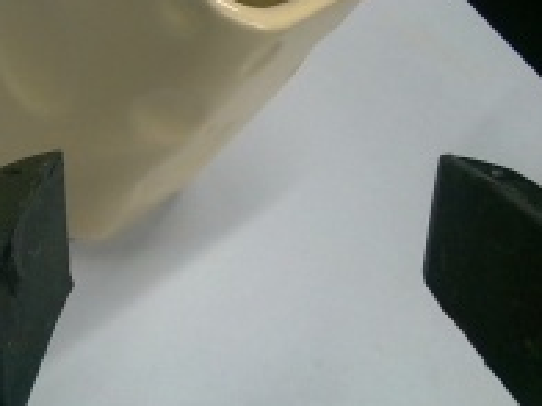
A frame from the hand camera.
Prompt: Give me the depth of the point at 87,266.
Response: 196 millimeters

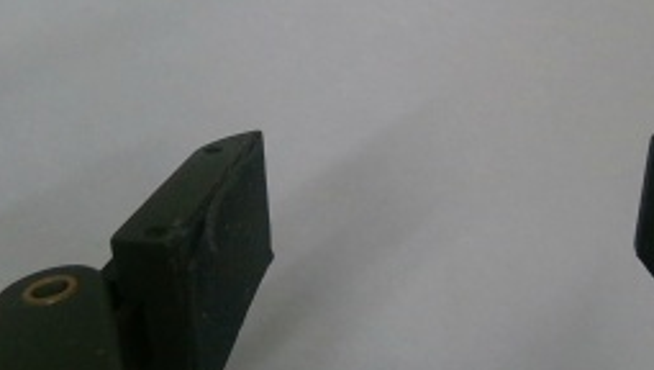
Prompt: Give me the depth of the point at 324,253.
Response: 153 millimeters

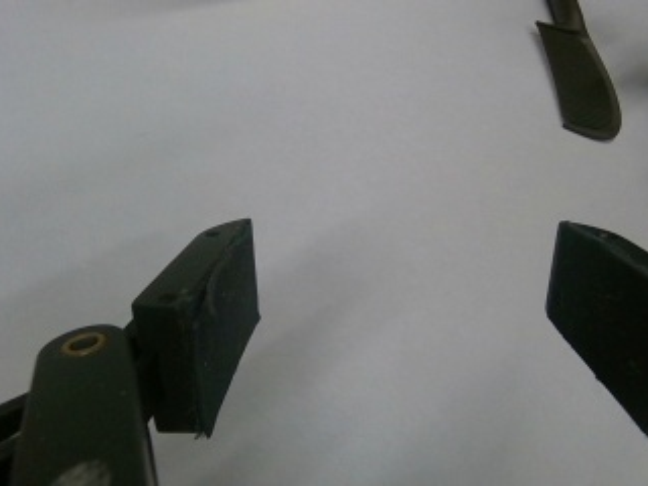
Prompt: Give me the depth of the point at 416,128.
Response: 228 millimeters

